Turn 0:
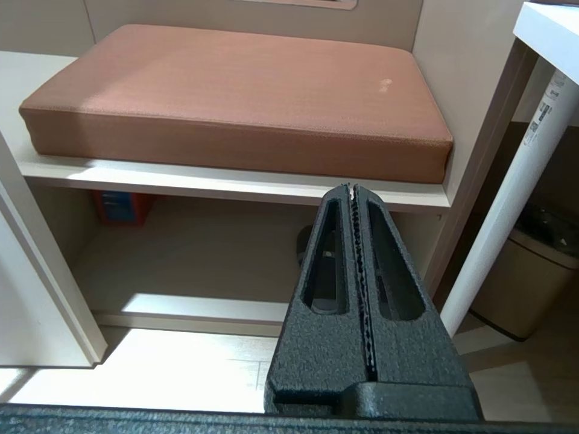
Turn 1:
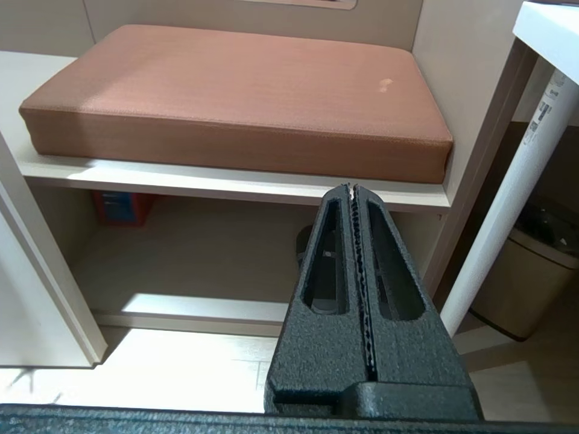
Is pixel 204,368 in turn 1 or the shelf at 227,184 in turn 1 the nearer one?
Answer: the shelf at 227,184 in turn 1
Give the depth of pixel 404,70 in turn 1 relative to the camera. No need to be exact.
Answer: 80 centimeters
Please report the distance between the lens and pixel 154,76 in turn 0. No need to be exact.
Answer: 70 centimeters
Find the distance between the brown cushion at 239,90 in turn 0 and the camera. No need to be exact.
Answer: 67 centimeters
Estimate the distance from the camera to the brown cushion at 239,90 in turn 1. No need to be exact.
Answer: 68 centimeters
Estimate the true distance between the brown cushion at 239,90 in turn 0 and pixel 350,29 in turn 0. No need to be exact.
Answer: 40 centimeters
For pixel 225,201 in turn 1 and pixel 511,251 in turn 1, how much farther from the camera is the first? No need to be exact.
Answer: 33 centimeters
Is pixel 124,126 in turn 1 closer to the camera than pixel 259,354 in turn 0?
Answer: yes
